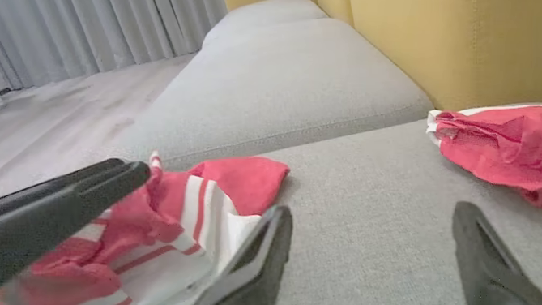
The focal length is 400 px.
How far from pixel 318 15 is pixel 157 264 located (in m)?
1.705

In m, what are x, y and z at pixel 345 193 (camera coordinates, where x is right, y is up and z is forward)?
(0.060, -0.033, 0.323)

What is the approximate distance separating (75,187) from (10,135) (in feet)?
8.571

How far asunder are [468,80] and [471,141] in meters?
0.323

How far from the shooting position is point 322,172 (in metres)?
0.373

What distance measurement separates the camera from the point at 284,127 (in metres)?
0.626

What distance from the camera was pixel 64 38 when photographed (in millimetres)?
3666

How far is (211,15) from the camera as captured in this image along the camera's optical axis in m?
3.553

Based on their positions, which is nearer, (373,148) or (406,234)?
(406,234)

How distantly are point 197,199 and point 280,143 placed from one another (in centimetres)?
36.5

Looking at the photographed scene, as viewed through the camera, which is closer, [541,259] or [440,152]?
[541,259]

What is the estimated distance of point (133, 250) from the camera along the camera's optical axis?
23.5cm

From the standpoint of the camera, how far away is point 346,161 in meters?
0.384

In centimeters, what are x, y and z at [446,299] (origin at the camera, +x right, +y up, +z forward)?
(9.6, -8.2, 20.3)

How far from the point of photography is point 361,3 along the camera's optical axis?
1279 millimetres

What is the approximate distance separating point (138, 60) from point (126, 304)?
3.724m

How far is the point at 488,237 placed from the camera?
0.082 metres

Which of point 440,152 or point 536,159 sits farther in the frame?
point 440,152

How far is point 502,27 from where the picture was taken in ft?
1.665

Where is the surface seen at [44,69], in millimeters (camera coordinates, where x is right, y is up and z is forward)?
(-1784, 658, 3755)

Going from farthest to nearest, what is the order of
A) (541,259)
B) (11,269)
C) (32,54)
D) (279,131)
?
(32,54) → (279,131) → (541,259) → (11,269)

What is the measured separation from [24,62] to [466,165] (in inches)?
160.82

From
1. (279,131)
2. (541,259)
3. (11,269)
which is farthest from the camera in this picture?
(279,131)
